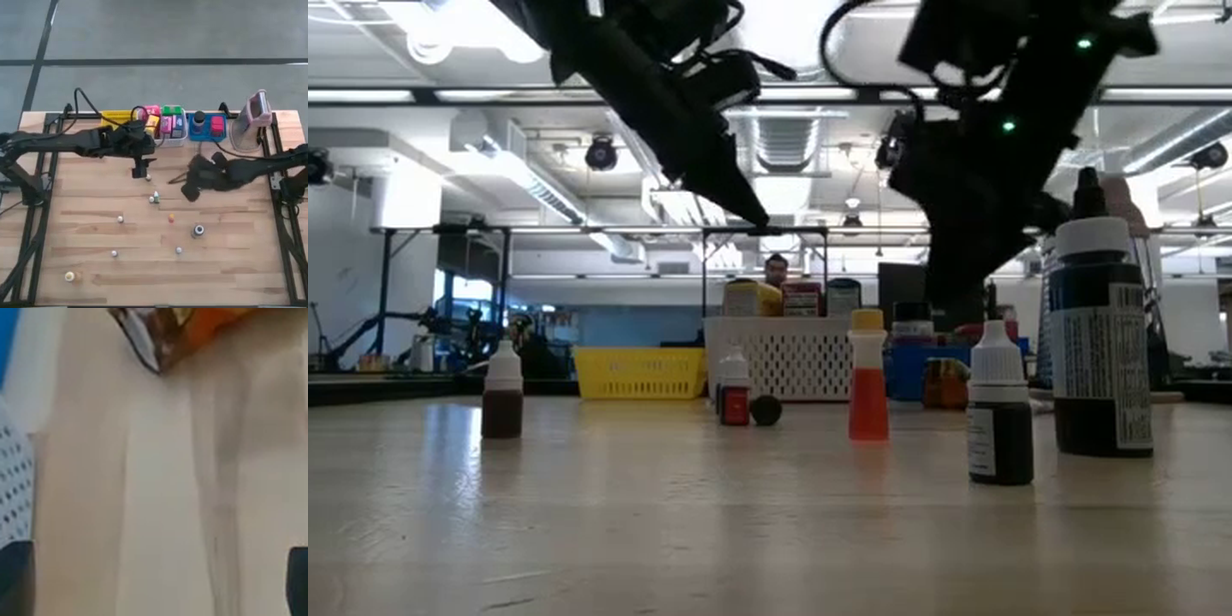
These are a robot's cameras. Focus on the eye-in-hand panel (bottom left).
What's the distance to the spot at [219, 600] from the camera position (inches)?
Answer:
10.4
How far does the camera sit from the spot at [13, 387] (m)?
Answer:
0.336
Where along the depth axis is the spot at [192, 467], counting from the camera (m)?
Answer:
0.292
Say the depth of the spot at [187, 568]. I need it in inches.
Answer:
10.7
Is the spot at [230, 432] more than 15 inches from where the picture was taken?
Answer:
no
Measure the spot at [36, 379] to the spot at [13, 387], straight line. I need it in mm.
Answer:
14
